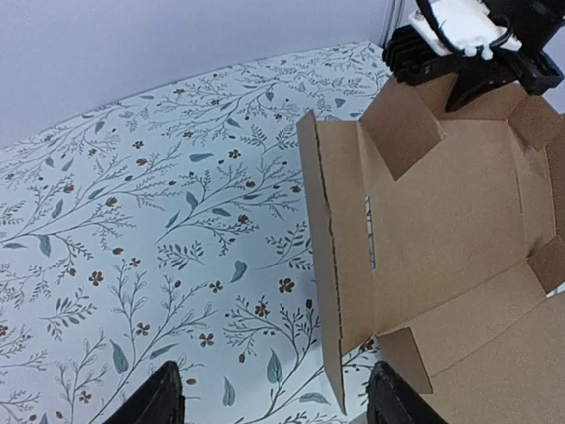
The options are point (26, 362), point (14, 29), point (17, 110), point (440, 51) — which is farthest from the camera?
point (17, 110)

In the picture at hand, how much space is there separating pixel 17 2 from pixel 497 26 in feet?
1.818

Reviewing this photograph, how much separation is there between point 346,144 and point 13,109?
514 millimetres

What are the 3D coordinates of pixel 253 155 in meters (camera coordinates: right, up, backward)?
(-0.039, 0.076, -0.445)

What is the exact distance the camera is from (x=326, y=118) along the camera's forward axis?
511 millimetres

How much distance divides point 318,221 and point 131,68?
0.460 m

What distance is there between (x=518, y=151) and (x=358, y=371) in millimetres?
325

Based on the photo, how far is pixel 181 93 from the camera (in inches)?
20.95

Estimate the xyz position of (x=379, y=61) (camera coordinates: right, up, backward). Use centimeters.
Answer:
(21.2, 32.6, -66.9)

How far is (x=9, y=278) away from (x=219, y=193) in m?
0.278

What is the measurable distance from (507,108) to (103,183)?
1.655 ft

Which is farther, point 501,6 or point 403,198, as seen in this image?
point 403,198

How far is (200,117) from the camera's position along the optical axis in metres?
0.491

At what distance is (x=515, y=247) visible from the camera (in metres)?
0.349

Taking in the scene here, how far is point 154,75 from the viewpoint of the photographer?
52.6 cm

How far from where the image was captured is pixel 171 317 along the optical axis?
0.974 ft

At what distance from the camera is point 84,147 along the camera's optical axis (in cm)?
43.6

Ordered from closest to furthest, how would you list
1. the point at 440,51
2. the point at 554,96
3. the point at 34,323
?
the point at 440,51 → the point at 34,323 → the point at 554,96

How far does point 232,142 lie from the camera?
1.504 ft

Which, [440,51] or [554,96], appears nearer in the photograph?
[440,51]

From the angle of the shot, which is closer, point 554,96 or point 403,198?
point 403,198

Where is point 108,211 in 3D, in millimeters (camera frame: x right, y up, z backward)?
(-208, 0, -368)

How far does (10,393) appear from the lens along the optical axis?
0.219 meters
